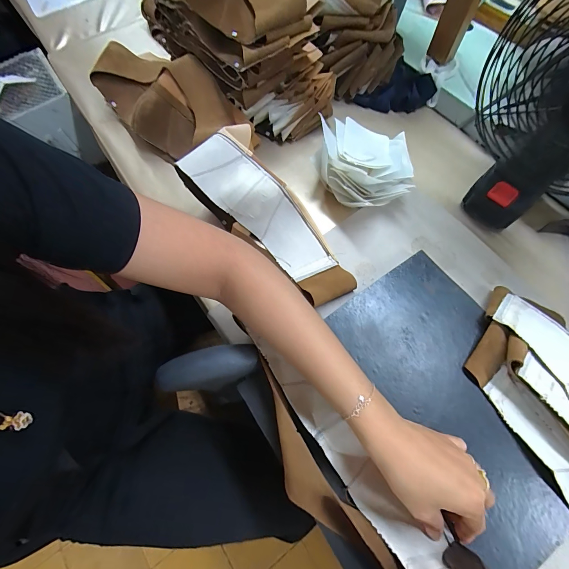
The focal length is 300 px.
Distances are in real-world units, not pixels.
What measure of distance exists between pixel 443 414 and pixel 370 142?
0.384 meters

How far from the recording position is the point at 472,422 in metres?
0.328

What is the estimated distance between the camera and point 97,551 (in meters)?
0.902

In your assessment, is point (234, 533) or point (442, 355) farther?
point (234, 533)

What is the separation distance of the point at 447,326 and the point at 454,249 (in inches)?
5.03

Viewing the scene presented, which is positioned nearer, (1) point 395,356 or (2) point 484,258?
(1) point 395,356

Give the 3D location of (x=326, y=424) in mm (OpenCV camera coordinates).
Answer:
(43, 143, 304)

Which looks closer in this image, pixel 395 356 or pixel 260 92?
pixel 395 356

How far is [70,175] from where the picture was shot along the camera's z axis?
0.199 m

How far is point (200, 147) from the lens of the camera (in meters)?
0.406

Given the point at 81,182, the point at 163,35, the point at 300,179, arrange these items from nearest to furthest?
the point at 81,182 → the point at 300,179 → the point at 163,35

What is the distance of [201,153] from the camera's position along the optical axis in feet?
1.316

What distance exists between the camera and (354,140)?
0.458m

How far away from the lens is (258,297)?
28.3 centimetres

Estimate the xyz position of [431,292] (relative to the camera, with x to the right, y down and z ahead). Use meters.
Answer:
(0.192, 0.010, 0.388)

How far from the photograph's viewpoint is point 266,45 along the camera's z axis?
398 mm

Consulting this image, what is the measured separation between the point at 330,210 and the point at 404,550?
0.411 metres

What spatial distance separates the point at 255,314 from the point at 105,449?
34.0 centimetres

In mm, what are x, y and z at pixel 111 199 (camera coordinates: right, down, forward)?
(-126, -62, 217)

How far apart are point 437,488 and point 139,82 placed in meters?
0.714

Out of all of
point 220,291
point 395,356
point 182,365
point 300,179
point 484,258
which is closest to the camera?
point 220,291

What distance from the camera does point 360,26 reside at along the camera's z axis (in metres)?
0.477

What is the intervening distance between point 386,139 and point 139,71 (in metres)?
0.460
